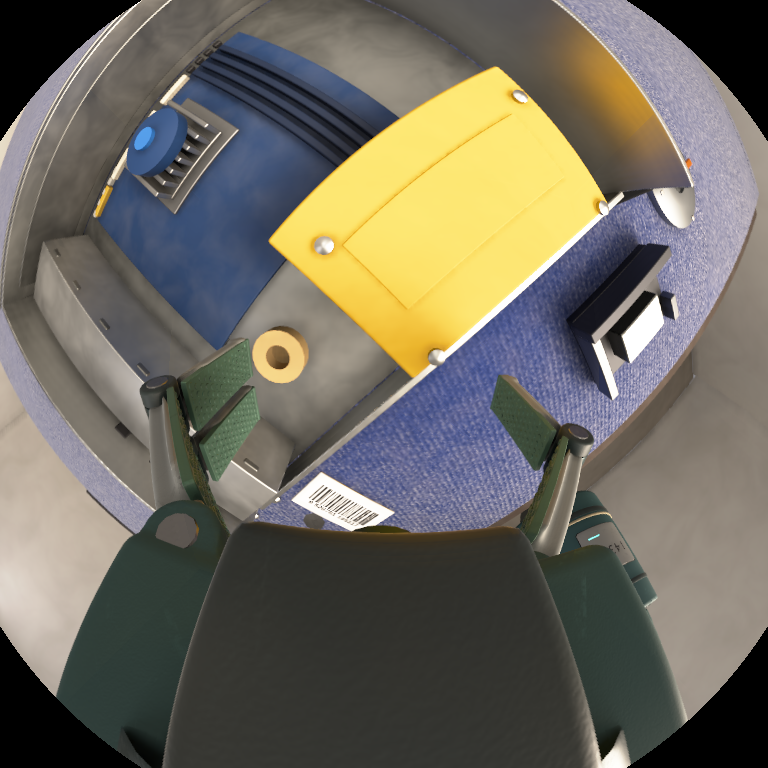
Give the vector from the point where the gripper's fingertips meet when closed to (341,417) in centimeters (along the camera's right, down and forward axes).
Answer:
(-4.3, 3.7, 13.3)

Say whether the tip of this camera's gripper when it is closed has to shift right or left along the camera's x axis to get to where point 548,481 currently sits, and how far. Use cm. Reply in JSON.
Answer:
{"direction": "right", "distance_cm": 6.6}

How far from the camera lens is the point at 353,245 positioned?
5.96 inches

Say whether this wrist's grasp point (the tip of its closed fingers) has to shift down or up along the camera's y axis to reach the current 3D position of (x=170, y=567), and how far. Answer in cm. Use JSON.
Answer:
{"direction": "down", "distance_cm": 3.0}

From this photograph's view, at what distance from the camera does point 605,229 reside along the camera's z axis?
22.0 cm

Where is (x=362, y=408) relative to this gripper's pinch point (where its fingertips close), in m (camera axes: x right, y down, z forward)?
(-0.016, 0.024, 0.103)

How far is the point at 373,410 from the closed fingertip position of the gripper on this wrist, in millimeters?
81

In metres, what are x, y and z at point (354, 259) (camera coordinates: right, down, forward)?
(-0.018, -0.077, 0.157)

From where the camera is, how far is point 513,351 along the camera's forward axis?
0.957 ft

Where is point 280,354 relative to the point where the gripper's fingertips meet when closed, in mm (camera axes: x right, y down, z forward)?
(-103, -33, 97)

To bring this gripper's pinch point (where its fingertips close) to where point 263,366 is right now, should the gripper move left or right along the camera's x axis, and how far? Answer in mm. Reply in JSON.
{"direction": "left", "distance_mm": 116}

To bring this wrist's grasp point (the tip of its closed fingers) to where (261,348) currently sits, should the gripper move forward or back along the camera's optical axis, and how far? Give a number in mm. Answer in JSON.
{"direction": "forward", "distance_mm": 75}

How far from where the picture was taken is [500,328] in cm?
28.0

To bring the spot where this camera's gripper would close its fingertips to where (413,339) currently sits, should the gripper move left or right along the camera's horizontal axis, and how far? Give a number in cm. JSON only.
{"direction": "right", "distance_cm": 2.6}

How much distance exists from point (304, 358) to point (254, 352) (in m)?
0.053

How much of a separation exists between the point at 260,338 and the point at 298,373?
52 mm

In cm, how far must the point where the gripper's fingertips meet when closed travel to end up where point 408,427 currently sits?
17.0

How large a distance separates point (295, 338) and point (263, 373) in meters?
0.053

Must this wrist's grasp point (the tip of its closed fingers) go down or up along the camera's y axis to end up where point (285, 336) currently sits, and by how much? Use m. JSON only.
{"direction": "up", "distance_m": 0.047}

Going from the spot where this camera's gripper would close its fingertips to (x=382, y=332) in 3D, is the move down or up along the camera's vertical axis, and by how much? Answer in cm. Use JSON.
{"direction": "up", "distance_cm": 3.6}
